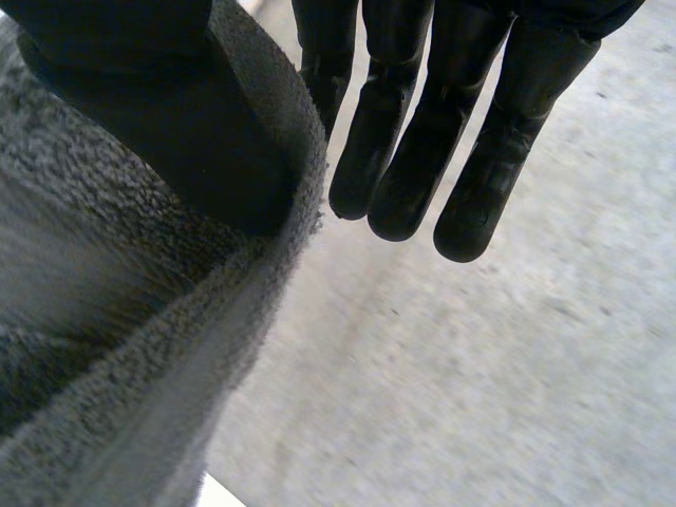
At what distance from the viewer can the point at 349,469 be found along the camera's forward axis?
696 mm

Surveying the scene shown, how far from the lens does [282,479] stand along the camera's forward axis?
719 millimetres

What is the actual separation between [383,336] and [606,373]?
350mm

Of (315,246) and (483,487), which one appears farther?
(315,246)

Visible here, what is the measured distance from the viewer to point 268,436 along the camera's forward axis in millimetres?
742

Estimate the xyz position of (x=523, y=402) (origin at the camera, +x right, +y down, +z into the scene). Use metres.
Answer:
(0.300, 0.243, 0.656)

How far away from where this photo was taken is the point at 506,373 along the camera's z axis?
0.672 meters

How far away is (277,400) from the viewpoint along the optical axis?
2.478 feet

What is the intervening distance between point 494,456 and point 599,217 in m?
0.428

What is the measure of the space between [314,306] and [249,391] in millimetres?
197

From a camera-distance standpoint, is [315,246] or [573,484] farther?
[315,246]

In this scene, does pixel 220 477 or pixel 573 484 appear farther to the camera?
pixel 220 477

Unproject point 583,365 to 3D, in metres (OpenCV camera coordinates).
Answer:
(0.391, 0.182, 0.647)

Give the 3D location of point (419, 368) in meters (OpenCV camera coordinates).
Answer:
(0.146, 0.201, 0.708)

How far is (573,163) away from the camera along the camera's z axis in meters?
0.723

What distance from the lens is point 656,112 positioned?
0.705 meters

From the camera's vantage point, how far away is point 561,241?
2.294ft

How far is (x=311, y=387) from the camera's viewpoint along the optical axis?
746 mm

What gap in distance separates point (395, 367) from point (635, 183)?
50.7 centimetres

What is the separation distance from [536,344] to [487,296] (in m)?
0.107

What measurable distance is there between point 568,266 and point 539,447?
291 mm
